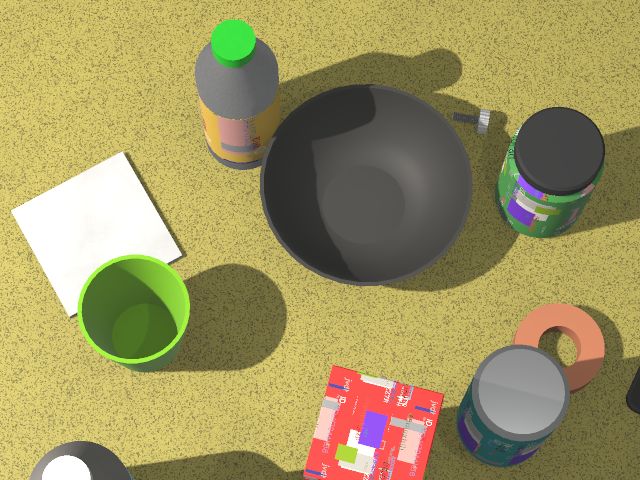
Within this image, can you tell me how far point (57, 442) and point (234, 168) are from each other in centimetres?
24.9

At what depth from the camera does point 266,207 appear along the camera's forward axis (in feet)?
3.872

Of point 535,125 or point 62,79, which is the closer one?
point 535,125

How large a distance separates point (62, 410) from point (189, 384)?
0.314ft

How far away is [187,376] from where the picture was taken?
47.20 inches

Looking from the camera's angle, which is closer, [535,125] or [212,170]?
[535,125]

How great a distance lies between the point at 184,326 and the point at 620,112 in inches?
15.52

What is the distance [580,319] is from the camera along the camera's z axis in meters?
1.195

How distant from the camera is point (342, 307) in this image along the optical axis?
3.987 ft

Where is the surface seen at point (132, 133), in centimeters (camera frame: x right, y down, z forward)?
(-14.7, -8.3, 125.4)

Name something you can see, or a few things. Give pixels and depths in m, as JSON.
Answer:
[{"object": "bottle", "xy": [238, 95], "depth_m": 1.114}]

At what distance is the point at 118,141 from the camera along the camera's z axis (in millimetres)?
1252

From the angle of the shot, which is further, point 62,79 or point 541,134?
point 62,79

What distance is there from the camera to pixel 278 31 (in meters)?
1.280

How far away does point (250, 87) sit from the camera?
3.646ft

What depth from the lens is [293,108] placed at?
4.137 feet

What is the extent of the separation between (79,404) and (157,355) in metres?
0.109

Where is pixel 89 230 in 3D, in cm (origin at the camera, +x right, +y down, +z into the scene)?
(-17.6, -0.7, 122.5)
